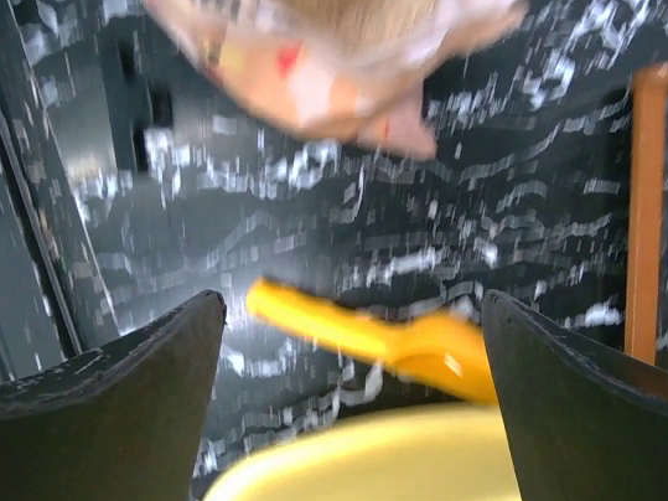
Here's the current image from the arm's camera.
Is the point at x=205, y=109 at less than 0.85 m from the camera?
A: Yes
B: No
A: Yes
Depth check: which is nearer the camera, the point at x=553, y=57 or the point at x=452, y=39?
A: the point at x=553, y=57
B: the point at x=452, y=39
B: the point at x=452, y=39
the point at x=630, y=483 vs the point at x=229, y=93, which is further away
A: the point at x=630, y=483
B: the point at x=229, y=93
B: the point at x=229, y=93
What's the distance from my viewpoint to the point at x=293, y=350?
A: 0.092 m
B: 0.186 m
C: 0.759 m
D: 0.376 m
D: 0.376 m
